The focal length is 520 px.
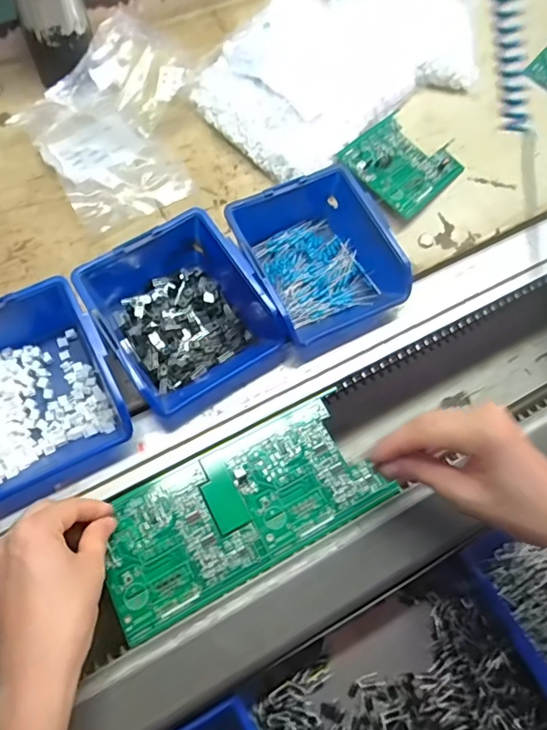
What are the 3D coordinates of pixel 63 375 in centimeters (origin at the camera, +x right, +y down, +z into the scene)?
(-17.0, 0.8, 42.1)

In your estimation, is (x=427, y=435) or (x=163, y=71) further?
(x=163, y=71)

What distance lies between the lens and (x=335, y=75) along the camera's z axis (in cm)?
52.1

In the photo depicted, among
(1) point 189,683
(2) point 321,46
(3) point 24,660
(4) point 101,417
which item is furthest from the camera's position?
(2) point 321,46

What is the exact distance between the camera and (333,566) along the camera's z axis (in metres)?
0.375

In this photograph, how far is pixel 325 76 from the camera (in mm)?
517

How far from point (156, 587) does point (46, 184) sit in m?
0.367

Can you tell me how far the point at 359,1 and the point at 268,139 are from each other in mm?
241

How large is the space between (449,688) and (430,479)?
0.608ft

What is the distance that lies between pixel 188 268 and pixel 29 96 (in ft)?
0.873

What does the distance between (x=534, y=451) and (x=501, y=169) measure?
355 millimetres

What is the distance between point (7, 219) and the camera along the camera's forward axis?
467 mm

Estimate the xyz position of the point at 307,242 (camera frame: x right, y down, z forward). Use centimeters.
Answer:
(3.1, -11.3, 47.6)

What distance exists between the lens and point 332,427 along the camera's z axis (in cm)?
55.0

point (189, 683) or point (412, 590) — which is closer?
point (189, 683)

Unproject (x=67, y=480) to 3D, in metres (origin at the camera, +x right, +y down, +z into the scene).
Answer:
(-0.151, 0.084, 0.386)

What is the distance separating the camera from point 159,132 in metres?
0.500

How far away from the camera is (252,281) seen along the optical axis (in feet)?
1.320

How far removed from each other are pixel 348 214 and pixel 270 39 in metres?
0.217

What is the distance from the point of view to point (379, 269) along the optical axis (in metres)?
0.453

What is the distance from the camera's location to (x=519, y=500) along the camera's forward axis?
0.296 m

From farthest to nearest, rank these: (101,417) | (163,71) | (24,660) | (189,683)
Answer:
1. (163,71)
2. (101,417)
3. (189,683)
4. (24,660)

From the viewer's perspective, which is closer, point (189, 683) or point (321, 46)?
point (189, 683)
